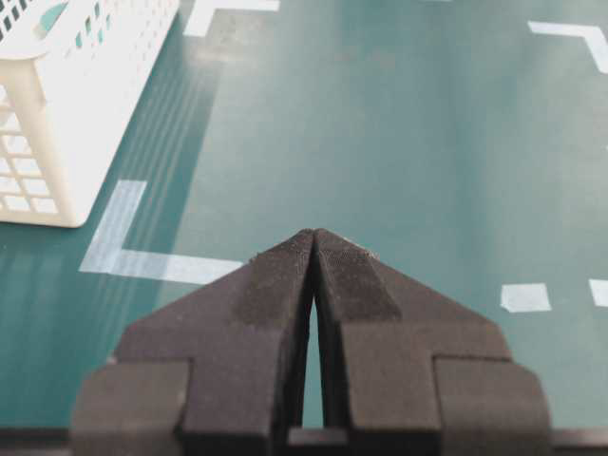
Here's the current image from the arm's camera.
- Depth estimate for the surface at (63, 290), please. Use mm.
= 316
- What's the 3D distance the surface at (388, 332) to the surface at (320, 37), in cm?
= 44.8
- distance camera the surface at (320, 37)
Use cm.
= 49.4
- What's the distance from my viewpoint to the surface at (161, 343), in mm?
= 77
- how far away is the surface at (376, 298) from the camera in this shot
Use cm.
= 9.6
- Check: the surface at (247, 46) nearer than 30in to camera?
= Yes
